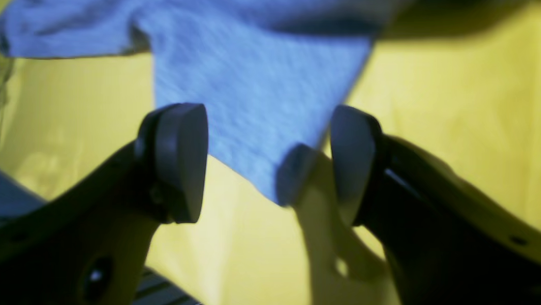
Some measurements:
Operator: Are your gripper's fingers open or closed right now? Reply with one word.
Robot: Open
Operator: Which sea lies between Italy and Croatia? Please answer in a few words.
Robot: The Adriatic Sea
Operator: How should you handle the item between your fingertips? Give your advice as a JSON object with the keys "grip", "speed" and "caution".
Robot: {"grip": "pinch a small fold near the edge", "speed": "slow", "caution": "lift gently so it does not snag or bunch up"}
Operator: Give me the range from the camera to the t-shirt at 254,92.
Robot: Around 18.8 cm.
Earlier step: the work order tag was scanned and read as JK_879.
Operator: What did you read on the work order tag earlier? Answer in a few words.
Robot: The tag read JK_879.
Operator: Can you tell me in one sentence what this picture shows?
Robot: Two black gripper fingers reach toward a piece of blue fabric lying on a yellowish surface.
